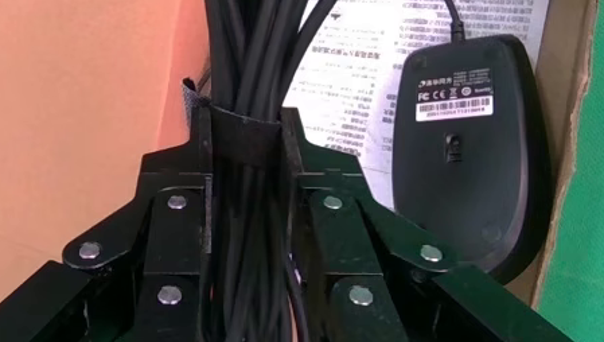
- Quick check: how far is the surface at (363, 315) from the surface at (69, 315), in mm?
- 47 millimetres or so.
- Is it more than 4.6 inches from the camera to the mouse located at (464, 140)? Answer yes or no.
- yes
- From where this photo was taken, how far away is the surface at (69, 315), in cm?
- 9.4 centimetres from the camera.
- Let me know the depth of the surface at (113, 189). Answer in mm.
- About 313 millimetres from the camera.
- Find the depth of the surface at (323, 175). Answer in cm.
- The camera is 13.5 centimetres from the surface at (323, 175).
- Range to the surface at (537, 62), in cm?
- 25.8 centimetres from the camera.
